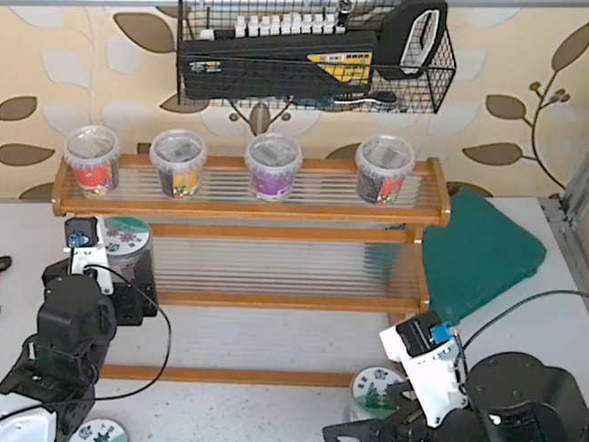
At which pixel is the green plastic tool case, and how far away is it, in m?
(471, 262), 0.768 m
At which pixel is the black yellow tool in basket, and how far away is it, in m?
(335, 57), 0.826 m
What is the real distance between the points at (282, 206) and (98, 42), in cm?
42.4
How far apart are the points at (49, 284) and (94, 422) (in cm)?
27.4
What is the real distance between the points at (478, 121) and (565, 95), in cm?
13.8
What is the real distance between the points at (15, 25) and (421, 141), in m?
0.695
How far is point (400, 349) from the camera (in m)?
0.574
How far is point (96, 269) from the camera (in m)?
0.731
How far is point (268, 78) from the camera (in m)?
0.862
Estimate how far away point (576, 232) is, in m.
1.253
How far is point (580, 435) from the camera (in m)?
0.464
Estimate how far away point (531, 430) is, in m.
0.463
